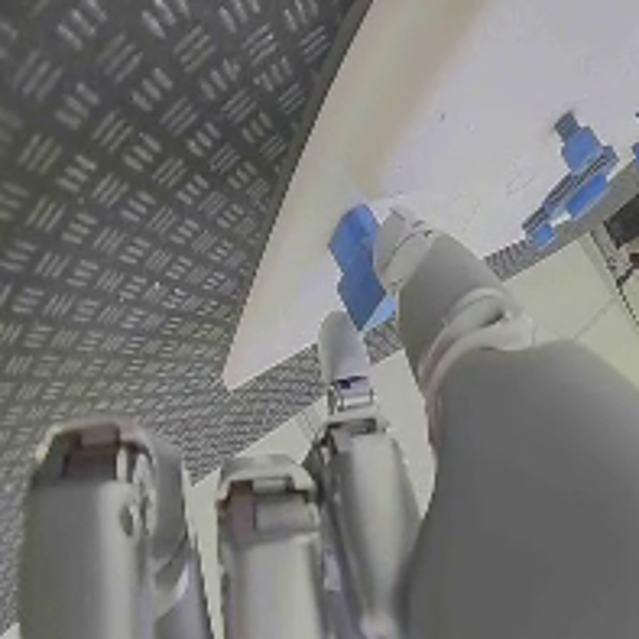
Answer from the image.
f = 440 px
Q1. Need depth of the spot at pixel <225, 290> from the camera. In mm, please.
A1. 135

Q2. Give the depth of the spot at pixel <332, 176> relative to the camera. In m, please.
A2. 0.108

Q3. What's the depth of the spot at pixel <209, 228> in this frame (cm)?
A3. 10.8

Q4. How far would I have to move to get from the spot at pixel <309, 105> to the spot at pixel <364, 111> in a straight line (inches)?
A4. 0.5

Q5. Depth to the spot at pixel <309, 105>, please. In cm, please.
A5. 9.4

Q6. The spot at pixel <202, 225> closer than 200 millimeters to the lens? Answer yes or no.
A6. yes

